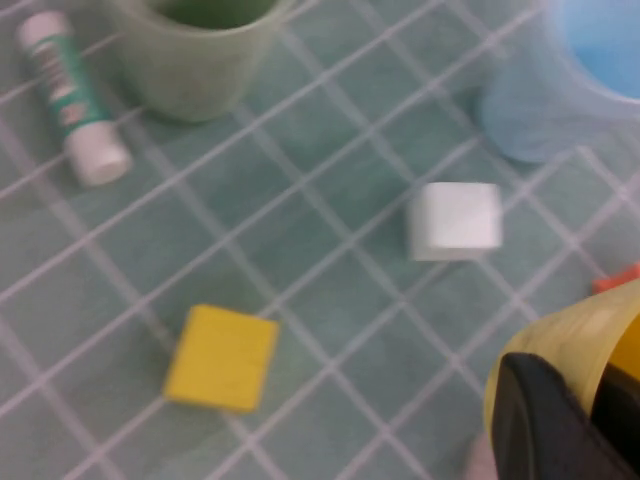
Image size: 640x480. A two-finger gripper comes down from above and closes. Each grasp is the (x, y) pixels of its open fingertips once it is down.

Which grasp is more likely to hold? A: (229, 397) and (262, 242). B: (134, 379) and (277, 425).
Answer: B

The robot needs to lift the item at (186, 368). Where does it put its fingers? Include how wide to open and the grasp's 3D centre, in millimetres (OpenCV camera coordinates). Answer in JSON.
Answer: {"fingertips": [[152, 350], [282, 383]], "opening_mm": 58, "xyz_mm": [-45, 53, 265]}

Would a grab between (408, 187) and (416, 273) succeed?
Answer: Yes

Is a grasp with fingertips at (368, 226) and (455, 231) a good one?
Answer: No

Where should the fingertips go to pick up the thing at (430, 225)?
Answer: [[386, 213], [499, 250]]

